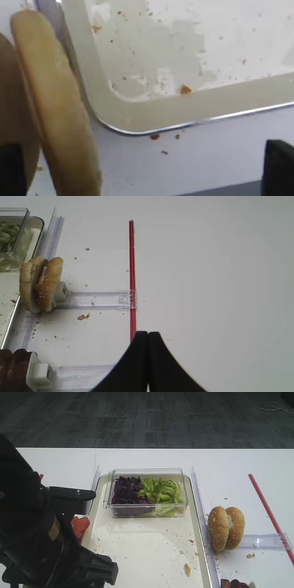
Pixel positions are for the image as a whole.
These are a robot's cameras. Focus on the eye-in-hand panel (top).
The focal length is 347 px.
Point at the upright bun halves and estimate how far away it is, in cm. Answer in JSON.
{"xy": [60, 116], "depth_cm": 11.2}
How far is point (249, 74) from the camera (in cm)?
20.9
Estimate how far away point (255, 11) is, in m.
0.199
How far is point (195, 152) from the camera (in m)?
0.224
